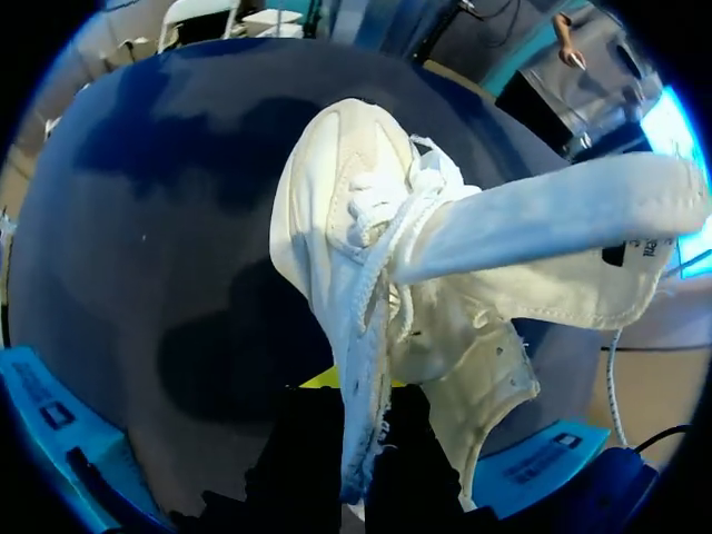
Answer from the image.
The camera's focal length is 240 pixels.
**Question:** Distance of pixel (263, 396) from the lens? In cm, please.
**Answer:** 18.6 cm

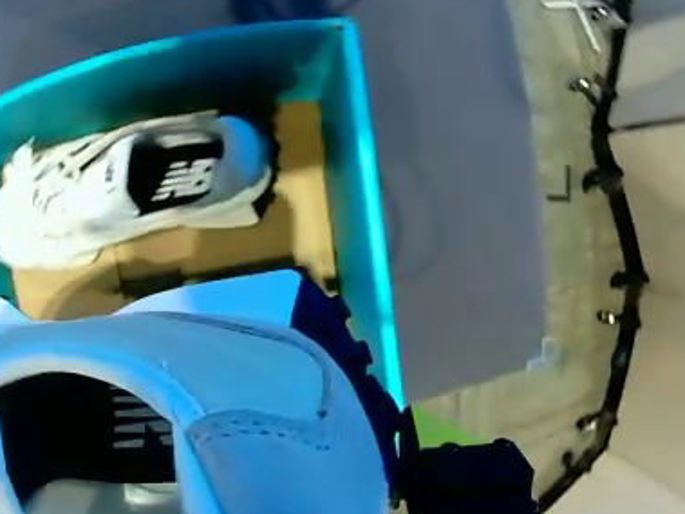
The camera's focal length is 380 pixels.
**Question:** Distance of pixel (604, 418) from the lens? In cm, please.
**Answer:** 145.2 cm

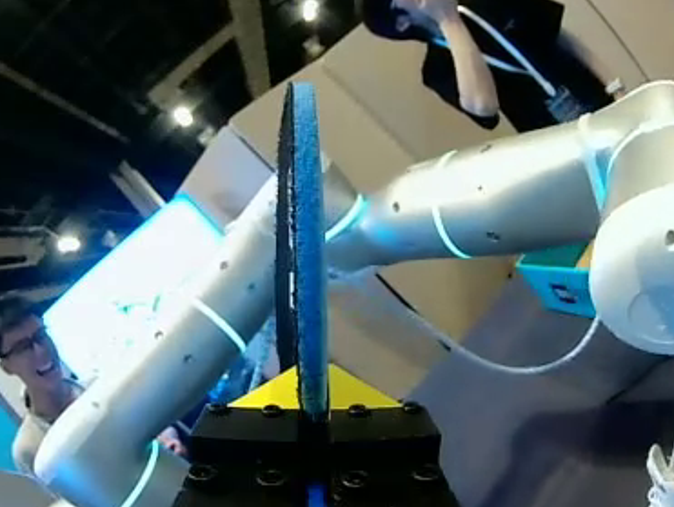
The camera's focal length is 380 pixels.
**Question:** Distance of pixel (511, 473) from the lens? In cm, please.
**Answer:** 51.0 cm

